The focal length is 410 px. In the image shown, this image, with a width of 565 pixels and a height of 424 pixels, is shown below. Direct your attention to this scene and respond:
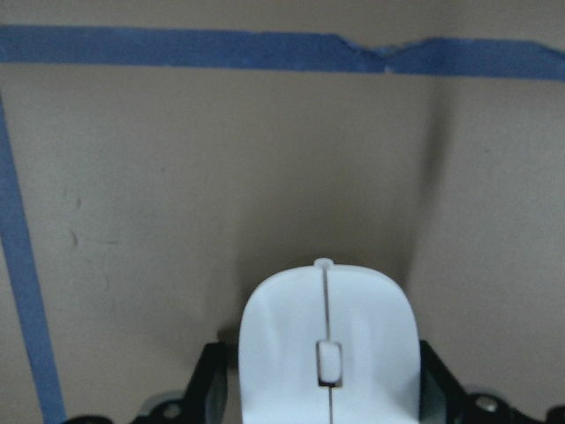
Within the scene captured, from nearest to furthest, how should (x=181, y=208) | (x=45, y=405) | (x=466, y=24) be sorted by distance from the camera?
1. (x=466, y=24)
2. (x=181, y=208)
3. (x=45, y=405)

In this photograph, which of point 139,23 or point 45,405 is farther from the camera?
point 45,405

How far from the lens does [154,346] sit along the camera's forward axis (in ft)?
0.497

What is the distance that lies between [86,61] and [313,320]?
101 millimetres

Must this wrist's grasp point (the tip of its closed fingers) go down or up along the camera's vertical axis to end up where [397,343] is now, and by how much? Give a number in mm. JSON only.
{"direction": "up", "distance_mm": 18}

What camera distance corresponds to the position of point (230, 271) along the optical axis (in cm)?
14.0

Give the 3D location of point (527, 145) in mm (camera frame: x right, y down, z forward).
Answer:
(73, -20, 123)

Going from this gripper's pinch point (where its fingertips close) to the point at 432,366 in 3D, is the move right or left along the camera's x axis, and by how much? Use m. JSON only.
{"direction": "right", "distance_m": 0.035}

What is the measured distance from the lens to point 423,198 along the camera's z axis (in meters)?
0.129

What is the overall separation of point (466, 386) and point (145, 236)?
13.0 centimetres

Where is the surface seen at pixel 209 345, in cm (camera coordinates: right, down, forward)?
(-2.7, 4.8, 14.9)

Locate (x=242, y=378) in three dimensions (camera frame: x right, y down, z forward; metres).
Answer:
(-0.013, 0.051, 0.126)

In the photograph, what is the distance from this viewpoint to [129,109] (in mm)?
121

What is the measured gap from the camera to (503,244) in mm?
134

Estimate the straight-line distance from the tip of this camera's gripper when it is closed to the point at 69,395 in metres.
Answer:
0.097

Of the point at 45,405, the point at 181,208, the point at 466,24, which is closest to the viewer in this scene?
the point at 466,24

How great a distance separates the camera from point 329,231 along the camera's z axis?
13.4cm

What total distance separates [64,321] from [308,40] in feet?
0.418

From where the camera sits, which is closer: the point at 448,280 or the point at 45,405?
the point at 448,280

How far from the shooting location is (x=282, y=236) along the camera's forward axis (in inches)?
5.31

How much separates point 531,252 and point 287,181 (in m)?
0.084

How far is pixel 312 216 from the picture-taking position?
5.20 inches

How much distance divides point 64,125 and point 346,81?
0.085 m

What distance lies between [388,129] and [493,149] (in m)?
0.033

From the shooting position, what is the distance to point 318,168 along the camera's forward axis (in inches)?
4.98

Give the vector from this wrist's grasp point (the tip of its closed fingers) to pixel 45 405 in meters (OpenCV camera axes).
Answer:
(-0.107, 0.019, 0.002)

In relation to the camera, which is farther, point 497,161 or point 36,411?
point 36,411
